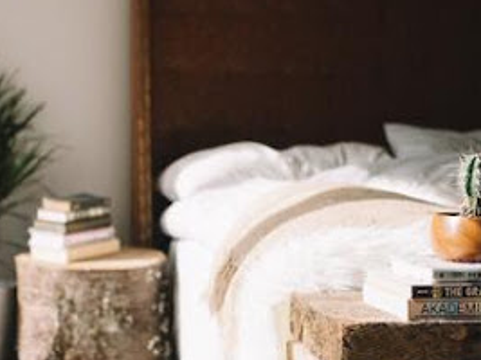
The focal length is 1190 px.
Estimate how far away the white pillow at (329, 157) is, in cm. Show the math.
Endpoints: (286, 163), (384, 149)
Real size: about 34.9 cm
Apparent size = sqrt((384 - 286)^2 + (163 - 149)^2) = 99 px
Distance = focal length * real size / apparent size = 1190 * 34.9 / 99 = 419.5 cm
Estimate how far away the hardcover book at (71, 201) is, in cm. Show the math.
Endpoints: (39, 204), (111, 200)
Real size: about 23.9 cm
Apparent size = sqrt((111 - 39)^2 + (204 - 200)^2) = 72 px
Distance = focal length * real size / apparent size = 1190 * 23.9 / 72 = 395.0 cm
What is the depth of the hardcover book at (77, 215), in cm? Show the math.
Endpoints: (35, 216), (111, 215)
Real size: about 25.0 cm
Apparent size = sqrt((111 - 35)^2 + (216 - 215)^2) = 76 px
Distance = focal length * real size / apparent size = 1190 * 25.0 / 76 = 391.4 cm
